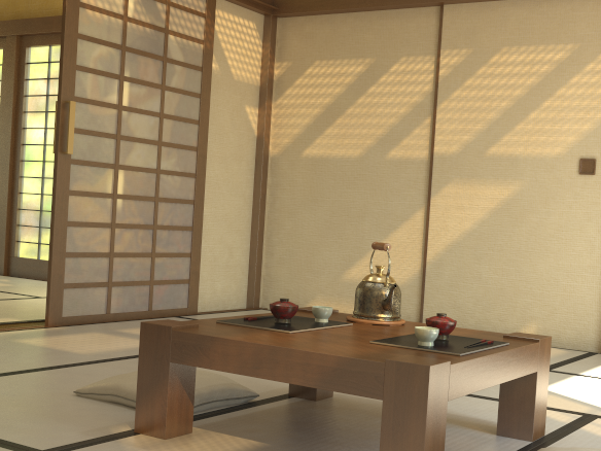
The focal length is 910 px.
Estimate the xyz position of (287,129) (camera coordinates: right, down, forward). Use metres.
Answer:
(-0.10, -0.73, 6.95)

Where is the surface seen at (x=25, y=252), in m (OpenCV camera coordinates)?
(-2.54, 0.25, 8.50)

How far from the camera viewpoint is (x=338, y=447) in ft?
9.30

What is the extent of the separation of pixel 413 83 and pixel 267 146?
1262 mm

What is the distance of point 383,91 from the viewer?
21.3ft

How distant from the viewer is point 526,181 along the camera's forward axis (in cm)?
588

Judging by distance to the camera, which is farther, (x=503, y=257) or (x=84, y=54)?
(x=503, y=257)

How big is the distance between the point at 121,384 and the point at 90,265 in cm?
232

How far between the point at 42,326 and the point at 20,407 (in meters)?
2.11

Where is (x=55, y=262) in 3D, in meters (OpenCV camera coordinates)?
(-1.40, 0.21, 5.24)

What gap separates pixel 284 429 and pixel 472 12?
3.93 m

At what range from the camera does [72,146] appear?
5246 millimetres

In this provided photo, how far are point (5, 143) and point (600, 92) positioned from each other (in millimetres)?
5463

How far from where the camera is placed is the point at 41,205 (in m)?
8.39

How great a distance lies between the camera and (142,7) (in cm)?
573

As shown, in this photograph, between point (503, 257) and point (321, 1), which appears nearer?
point (503, 257)

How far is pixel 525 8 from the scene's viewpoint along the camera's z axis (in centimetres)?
592

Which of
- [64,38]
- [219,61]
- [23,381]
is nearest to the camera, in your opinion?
[23,381]

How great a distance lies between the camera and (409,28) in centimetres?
641

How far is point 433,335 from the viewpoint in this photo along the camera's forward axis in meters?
2.72

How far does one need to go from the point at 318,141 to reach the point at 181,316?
5.54ft

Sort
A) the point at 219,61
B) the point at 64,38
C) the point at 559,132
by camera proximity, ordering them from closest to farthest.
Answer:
the point at 64,38 → the point at 559,132 → the point at 219,61

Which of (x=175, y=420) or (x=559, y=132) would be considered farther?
(x=559, y=132)
